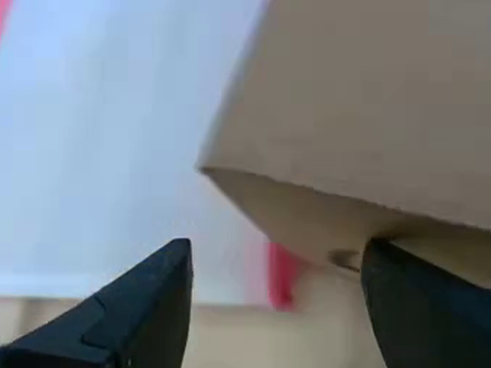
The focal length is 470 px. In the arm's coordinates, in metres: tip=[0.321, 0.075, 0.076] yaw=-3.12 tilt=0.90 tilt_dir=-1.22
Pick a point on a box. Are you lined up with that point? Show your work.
Box: at (454, 90)
Spot straight below the gripper: (334, 326)
Offset right in the image ≈ 0.045 m
Offset up in the image ≈ 0.026 m
Image right, in the arm's axes = (cos(yaw), sin(yaw)) = (cos(-3.12), sin(-3.12)) = (-1.000, -0.022)
Image up, in the arm's axes = (-sin(yaw), cos(yaw)) = (0.022, -1.000)
Move = offset right * image right + offset up * image up = 0.045 * (-1.000, -0.022) + 0.026 * (0.022, -1.000) = (-0.044, -0.027) m
New position = tip + move = (0.321, 0.075) + (-0.044, -0.027) = (0.277, 0.048) m
Distance to move = sqrt((-0.044)^2 + (-0.027)^2) = 0.052 m
Lined up (within 0.02 m)? 0.052 >= 0.02, so no
